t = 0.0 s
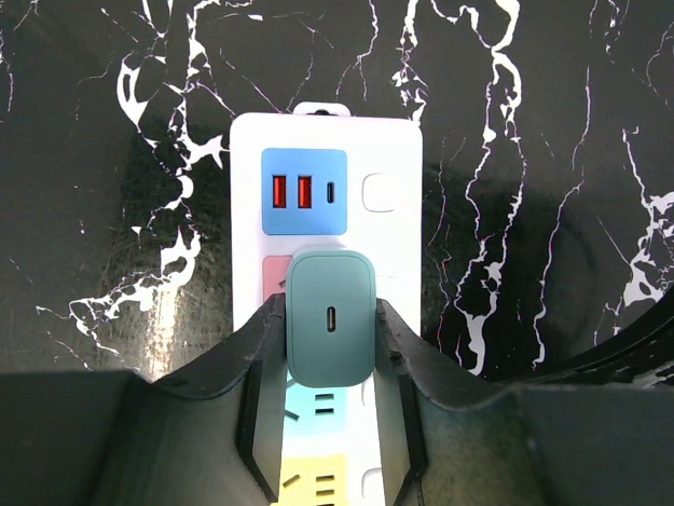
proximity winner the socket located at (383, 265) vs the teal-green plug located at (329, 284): The teal-green plug.
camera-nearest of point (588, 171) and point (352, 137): Point (352, 137).
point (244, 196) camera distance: 16.4 cm.
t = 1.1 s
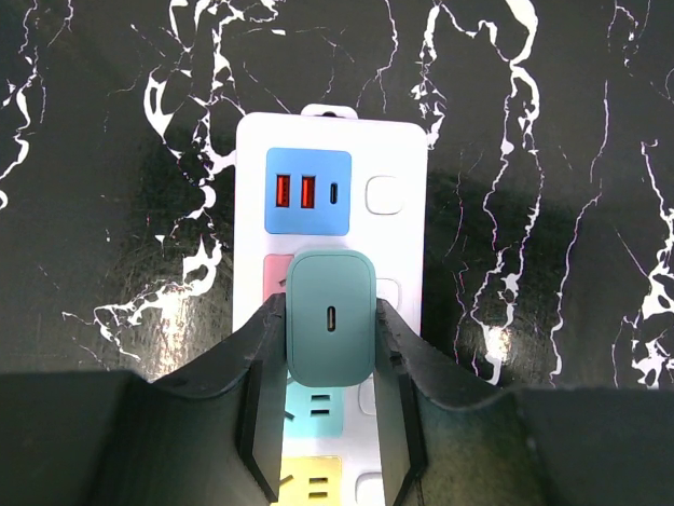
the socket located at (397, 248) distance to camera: 17.4 cm.
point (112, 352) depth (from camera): 18.8 cm.
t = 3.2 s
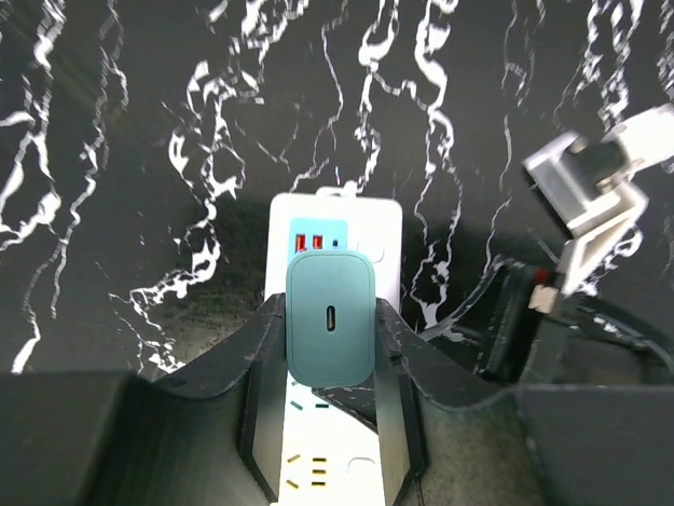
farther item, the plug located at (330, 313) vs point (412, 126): Point (412, 126).
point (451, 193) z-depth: 28.5 cm.
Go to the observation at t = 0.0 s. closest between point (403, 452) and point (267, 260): Point (403, 452).
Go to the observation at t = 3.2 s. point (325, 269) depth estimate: 12.8 cm.
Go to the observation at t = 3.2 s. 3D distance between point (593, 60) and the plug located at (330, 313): 30.4 cm.
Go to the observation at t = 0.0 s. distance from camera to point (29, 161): 17.7 cm.
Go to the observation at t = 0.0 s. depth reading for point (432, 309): 21.1 cm.
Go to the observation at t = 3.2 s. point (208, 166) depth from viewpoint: 27.8 cm.
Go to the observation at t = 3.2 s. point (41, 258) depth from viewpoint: 26.4 cm.
